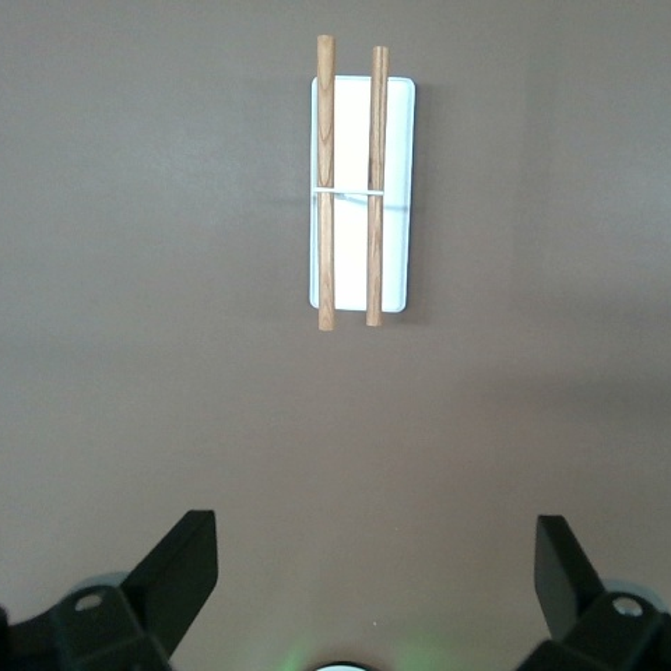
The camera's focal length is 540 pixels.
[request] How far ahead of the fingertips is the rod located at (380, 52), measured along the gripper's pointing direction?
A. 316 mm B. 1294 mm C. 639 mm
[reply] A
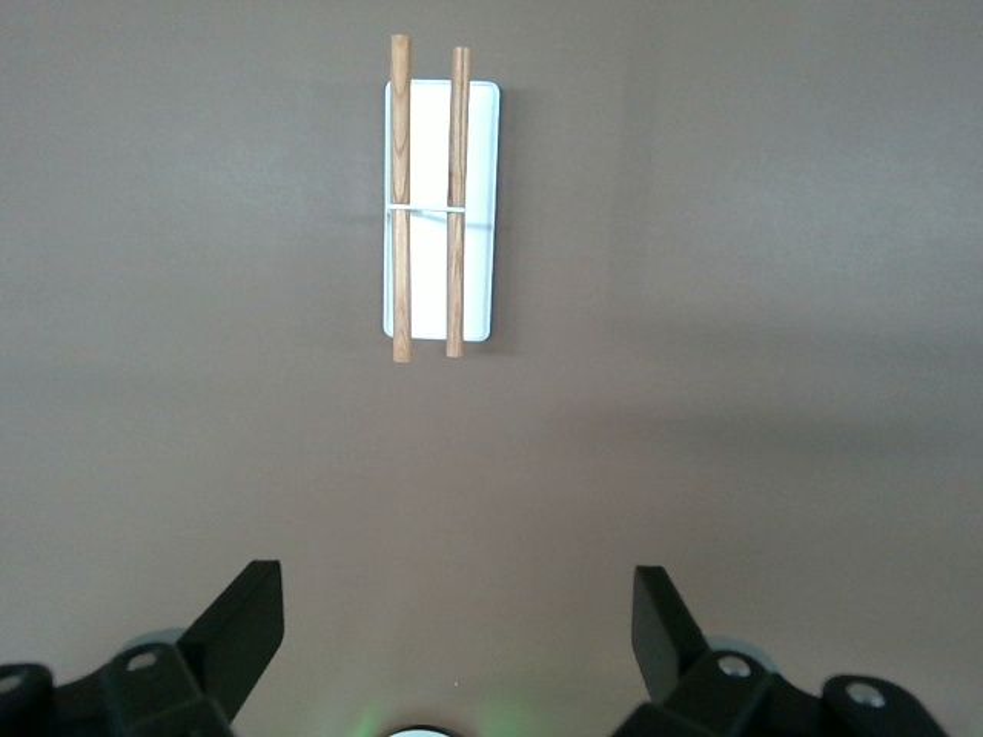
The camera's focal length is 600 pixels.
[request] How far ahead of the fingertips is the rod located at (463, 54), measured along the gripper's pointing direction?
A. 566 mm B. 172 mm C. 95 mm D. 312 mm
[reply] D
